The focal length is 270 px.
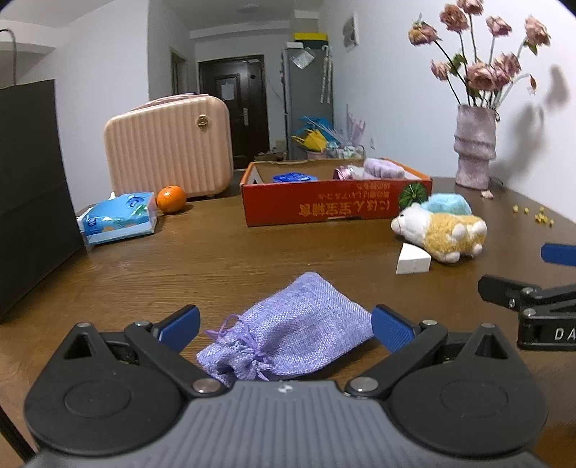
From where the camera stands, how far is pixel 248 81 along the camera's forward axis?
4175 millimetres

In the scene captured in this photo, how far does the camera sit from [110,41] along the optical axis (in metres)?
1.832

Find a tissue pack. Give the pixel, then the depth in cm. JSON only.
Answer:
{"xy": [119, 217], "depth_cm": 40.5}

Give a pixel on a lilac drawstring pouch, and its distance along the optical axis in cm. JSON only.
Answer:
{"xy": [288, 331], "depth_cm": 18.5}

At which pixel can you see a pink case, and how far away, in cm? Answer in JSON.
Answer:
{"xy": [167, 145], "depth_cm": 53.9}

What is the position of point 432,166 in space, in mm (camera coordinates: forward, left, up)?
(1202, -747, 382)

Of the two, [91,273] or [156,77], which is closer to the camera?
[91,273]

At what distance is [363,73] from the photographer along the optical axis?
183.7cm

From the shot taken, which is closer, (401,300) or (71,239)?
(401,300)

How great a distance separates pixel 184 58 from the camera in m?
3.223

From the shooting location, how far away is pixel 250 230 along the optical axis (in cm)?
43.3

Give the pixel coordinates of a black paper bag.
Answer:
[32,194]

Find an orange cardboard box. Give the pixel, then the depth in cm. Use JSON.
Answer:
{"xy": [334, 208], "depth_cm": 43.4}

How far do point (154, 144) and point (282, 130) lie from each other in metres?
4.512

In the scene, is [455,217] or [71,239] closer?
[455,217]

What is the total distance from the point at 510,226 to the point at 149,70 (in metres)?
3.137

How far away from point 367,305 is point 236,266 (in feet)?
0.548

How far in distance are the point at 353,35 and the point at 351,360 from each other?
250.3 centimetres

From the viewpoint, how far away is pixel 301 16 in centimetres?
282.5

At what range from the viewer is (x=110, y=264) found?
0.348 metres

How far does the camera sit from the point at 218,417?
1.87 inches

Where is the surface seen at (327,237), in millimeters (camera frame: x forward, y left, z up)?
(395, -60, 5)
